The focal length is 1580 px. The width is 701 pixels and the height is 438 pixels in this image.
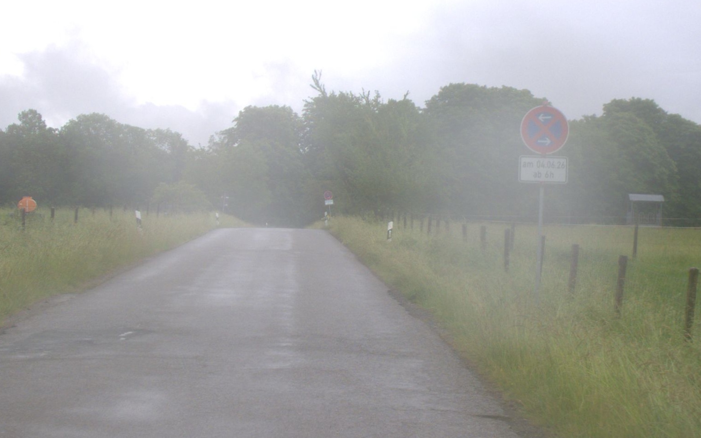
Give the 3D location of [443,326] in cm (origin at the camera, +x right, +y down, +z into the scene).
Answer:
(117, 135, 1991)

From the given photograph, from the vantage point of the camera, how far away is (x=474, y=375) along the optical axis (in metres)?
14.7

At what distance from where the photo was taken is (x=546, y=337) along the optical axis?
12780 millimetres

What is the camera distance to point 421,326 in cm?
1930

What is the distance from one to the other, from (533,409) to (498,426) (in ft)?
4.80

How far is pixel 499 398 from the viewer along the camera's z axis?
1337 cm

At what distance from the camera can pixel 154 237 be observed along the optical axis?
38404 mm

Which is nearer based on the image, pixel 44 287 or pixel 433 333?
pixel 433 333

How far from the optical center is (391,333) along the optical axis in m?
18.3

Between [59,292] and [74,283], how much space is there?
1872 mm

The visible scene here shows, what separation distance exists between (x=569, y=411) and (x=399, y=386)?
1835 millimetres

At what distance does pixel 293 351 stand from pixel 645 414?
657cm

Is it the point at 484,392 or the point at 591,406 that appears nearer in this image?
the point at 591,406

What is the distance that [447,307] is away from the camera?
23345 mm

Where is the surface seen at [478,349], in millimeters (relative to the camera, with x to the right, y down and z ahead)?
(1398, 1419, 17335)

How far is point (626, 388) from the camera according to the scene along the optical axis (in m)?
10.5

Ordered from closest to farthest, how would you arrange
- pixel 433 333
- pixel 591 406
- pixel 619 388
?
pixel 619 388, pixel 591 406, pixel 433 333

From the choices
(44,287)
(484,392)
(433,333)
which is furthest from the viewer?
(44,287)

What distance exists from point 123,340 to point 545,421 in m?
5.78

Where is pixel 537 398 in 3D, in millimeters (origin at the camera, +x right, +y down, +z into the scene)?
(1576, 1505, 13344)

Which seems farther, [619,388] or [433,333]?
[433,333]

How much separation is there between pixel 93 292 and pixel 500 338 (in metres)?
9.90

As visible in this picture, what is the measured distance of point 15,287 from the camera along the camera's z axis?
69.3 feet
